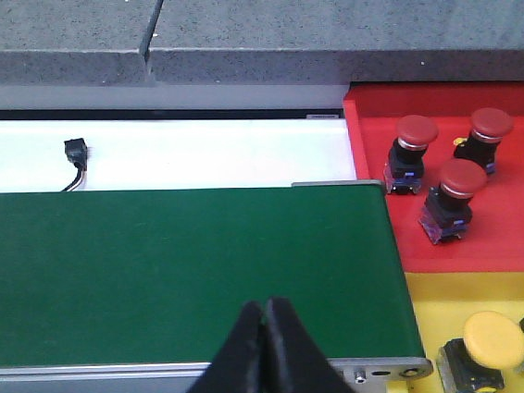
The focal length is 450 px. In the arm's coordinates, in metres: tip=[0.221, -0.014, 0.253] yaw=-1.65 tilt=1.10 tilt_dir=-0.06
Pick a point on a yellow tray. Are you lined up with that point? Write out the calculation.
Yellow tray: pixel (445, 298)
Spot straight below the gripper: below the picture
Error right in the picture ≈ 0.138 m
Error up in the picture ≈ 0.149 m
Picture right, in the arm's axes = (cos(yaw), sin(yaw)) = (cos(-1.65), sin(-1.65)) = (-0.079, -0.997)
Picture up, in the arm's axes = (-sin(yaw), cos(yaw)) = (0.997, -0.079)
Move = error right × picture right + error up × picture up = 0.138 × (-0.079, -0.997) + 0.149 × (0.997, -0.079) = (0.138, -0.149) m
Target = tip + move = (0.221, -0.014) + (0.138, -0.149) = (0.359, -0.163) m
Distance to move = √(0.138² + (-0.149)²) = 0.203 m
Lined up (within 0.02 m)? 0.203 ≥ 0.02, so no
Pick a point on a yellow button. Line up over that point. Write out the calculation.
Yellow button: pixel (494, 341)
Spot straight below the gripper: below the picture
Error right in the picture ≈ 0.131 m
Error up in the picture ≈ 0.077 m
Picture right, in the arm's axes = (cos(yaw), sin(yaw)) = (cos(-1.65), sin(-1.65)) = (-0.079, -0.997)
Picture up, in the arm's axes = (-sin(yaw), cos(yaw)) = (0.997, -0.079)
Move = error right × picture right + error up × picture up = 0.131 × (-0.079, -0.997) + 0.077 × (0.997, -0.079) = (0.066, -0.137) m
Target = tip + move = (0.221, -0.014) + (0.066, -0.137) = (0.287, -0.151) m
Distance to move = √(0.066² + (-0.137)²) = 0.152 m
Lined up before the move (within 0.02 m)? 0.152 ≥ 0.02, so no
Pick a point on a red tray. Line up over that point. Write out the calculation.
Red tray: pixel (516, 227)
Spot straight below the gripper: below the picture
Error right in the picture ≈ 0.223 m
Error up in the picture ≈ 0.225 m
Picture right, in the arm's axes = (cos(yaw), sin(yaw)) = (cos(-1.65), sin(-1.65)) = (-0.079, -0.997)
Picture up, in the arm's axes = (-sin(yaw), cos(yaw)) = (0.997, -0.079)
Move = error right × picture right + error up × picture up = 0.223 × (-0.079, -0.997) + 0.225 × (0.997, -0.079) = (0.207, -0.240) m
Target = tip + move = (0.221, -0.014) + (0.207, -0.240) = (0.428, -0.254) m
Distance to move = √(0.207² + (-0.240)²) = 0.317 m
Lined up before the move (within 0.02 m)? 0.317 ≥ 0.02, so no
